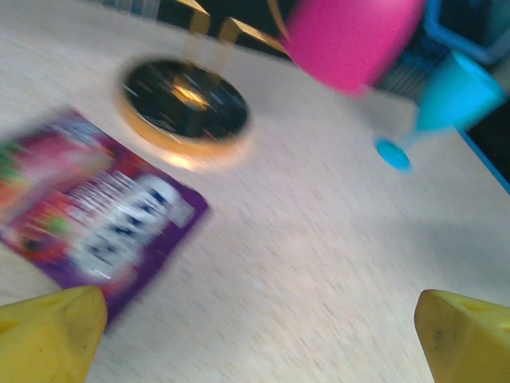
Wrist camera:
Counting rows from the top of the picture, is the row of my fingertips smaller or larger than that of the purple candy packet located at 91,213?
The row number is larger for the fingertips.
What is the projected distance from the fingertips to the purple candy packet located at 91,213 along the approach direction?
The fingertips would draw even with the purple candy packet located at 91,213 after a forward move of 0.120 metres.
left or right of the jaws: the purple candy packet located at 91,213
With respect to the fingers, the purple candy packet located at 91,213 is located on the left.
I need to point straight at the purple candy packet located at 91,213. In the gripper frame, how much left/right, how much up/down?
To line the gripper up with the purple candy packet located at 91,213 in its own frame, it should move 0.121 metres left and 0.042 metres down.
